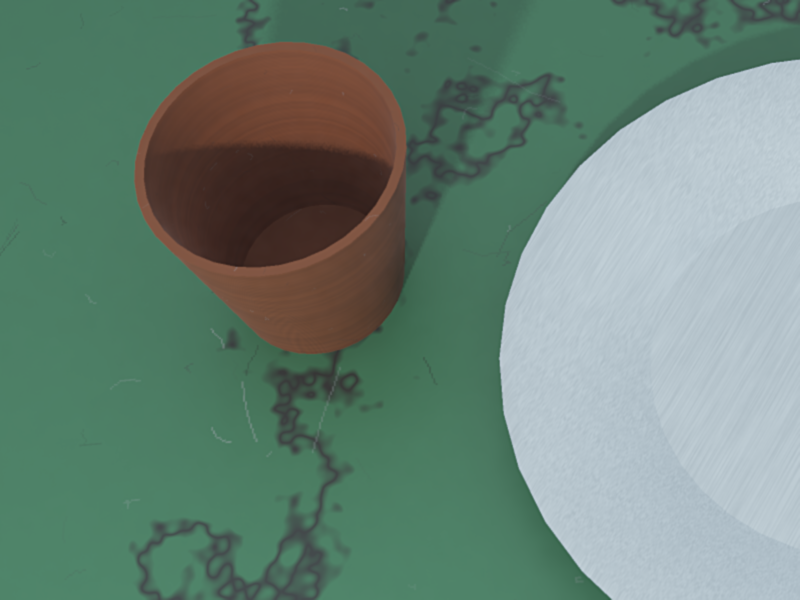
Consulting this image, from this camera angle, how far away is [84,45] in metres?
0.632

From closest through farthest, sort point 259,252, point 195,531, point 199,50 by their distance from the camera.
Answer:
point 195,531
point 259,252
point 199,50

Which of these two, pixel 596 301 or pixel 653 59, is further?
pixel 653 59

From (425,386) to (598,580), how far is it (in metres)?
0.094

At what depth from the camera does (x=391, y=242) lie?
0.511 meters

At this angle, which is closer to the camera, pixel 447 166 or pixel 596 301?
pixel 596 301

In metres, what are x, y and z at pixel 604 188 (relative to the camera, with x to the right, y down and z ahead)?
(0.068, -0.037, 0.547)

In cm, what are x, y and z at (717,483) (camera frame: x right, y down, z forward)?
(9.7, 5.6, 50.5)

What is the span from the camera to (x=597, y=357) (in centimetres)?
52.4

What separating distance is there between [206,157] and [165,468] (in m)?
0.103

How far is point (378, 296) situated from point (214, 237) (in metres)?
0.061

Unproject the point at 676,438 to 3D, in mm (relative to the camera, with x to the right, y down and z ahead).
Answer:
(86, 43, 514)

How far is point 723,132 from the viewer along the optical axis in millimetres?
552

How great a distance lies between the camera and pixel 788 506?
498 mm

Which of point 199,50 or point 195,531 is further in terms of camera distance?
point 199,50

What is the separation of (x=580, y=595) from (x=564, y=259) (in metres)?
0.110

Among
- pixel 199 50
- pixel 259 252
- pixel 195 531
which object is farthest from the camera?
pixel 199 50

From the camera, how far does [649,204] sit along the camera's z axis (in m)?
0.546

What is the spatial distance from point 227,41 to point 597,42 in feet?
0.457

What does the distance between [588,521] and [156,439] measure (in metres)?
0.149

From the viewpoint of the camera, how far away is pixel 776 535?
19.44 inches

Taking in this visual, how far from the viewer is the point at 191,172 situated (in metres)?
0.533

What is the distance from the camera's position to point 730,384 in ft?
1.704
